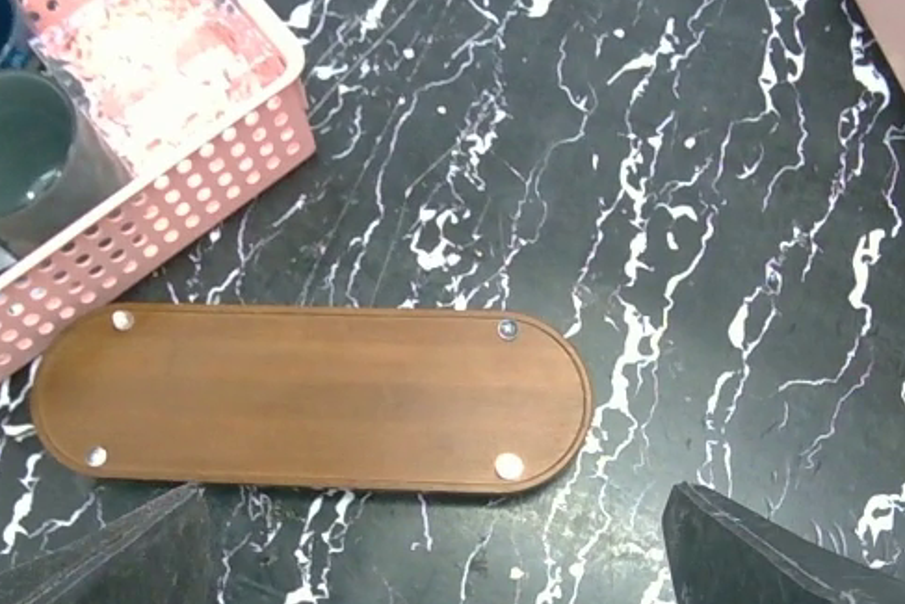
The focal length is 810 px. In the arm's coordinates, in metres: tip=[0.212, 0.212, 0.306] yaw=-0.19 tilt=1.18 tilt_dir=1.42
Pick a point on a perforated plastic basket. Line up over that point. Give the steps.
Perforated plastic basket: at (199, 186)
Spot straight below the gripper: (477, 594)
Gap right in the picture ≈ -0.151 m
Gap up in the picture ≈ 0.222 m
Picture right, in the arm's axes = (cos(yaw), sin(yaw)) = (cos(-0.19), sin(-0.19)) = (0.982, -0.189)
Picture up, in the arm's axes = (-sin(yaw), cos(yaw)) = (0.189, 0.982)
Move = gap right × picture right + gap up × picture up = -0.151 × (0.982, -0.189) + 0.222 × (0.189, 0.982) = (-0.106, 0.247) m
Target = tip + move = (0.212, 0.212) + (-0.106, 0.247) = (0.106, 0.459) m
Distance to move = √((-0.106)² + 0.247²) = 0.269 m
Lined up already (within 0.02 m)? 0.269 ≥ 0.02, so no
